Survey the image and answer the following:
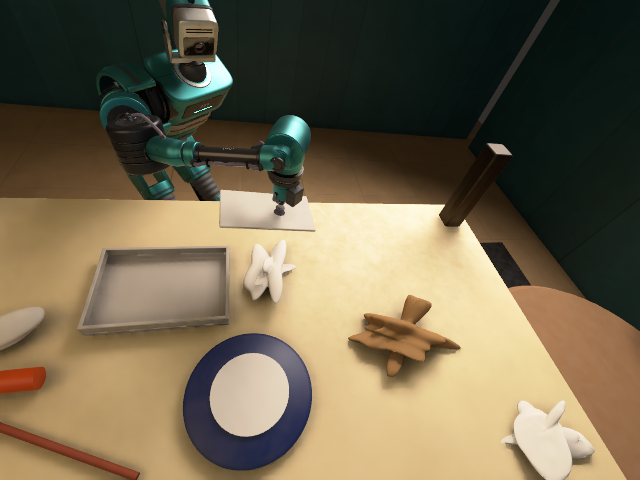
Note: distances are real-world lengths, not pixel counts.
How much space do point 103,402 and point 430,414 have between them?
0.629m

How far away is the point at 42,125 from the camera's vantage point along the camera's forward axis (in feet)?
7.273

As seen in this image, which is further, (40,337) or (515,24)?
(515,24)

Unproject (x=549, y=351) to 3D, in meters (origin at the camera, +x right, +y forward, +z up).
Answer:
(0.864, 1.185, -0.420)

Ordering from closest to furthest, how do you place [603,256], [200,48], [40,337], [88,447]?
[88,447], [40,337], [200,48], [603,256]

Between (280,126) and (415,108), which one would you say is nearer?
(280,126)

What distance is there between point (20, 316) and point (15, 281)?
13.9cm

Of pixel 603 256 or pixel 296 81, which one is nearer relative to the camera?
pixel 603 256

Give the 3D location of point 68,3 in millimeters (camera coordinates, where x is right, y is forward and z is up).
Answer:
(-1543, 1931, 1451)

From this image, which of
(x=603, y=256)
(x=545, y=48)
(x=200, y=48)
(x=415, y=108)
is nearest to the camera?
(x=200, y=48)

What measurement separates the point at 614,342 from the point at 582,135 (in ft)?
4.997

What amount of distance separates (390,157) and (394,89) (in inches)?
22.66

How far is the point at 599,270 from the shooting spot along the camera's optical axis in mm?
2036

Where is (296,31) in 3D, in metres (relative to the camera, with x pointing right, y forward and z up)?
(-0.169, 2.257, 1.495)

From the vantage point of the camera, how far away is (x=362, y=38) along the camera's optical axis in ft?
7.768

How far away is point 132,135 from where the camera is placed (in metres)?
0.535

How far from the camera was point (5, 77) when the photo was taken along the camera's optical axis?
7.120 feet

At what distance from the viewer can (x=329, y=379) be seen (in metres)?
0.663

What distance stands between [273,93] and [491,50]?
183.9cm

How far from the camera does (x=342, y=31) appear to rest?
2.308 meters

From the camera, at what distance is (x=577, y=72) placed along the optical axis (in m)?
2.149

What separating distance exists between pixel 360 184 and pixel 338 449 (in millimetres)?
2068

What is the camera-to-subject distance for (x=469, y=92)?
2.871 meters
